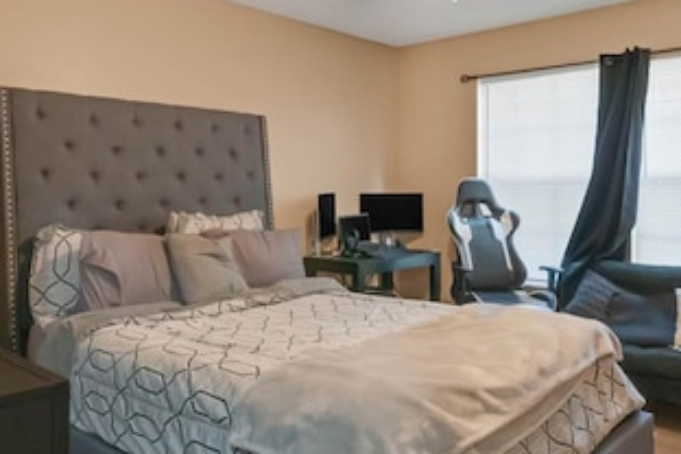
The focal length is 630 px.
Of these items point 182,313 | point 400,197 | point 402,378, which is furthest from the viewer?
point 400,197

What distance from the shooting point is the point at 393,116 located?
5.37 meters

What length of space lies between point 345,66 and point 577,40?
1.67 m

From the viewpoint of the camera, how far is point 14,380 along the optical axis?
36.5 inches

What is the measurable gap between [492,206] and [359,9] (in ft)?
5.32

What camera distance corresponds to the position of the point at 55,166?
308 centimetres

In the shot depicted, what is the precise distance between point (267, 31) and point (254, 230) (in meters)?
1.50

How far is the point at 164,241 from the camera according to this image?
3137 mm

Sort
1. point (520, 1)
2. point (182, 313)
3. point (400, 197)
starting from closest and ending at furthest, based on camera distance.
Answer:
point (182, 313)
point (520, 1)
point (400, 197)

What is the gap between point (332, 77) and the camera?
4748 mm

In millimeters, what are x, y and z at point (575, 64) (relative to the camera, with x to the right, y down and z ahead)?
(1596, -1125, 4326)

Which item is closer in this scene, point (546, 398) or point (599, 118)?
point (546, 398)

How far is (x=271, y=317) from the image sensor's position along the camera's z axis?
8.94ft

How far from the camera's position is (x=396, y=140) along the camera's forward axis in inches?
212

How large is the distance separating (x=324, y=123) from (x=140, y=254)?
2.14 m

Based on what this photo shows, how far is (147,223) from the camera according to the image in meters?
3.46

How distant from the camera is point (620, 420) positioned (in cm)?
248

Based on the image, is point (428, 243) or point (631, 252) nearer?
point (631, 252)

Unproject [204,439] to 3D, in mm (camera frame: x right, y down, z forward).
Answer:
(-417, 636, 1941)

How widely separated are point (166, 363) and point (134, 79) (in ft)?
6.58

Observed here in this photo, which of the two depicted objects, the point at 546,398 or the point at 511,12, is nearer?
the point at 546,398

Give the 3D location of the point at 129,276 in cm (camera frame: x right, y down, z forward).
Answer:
(-97, 22, 286)

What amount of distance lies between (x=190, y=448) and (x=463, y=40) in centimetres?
392
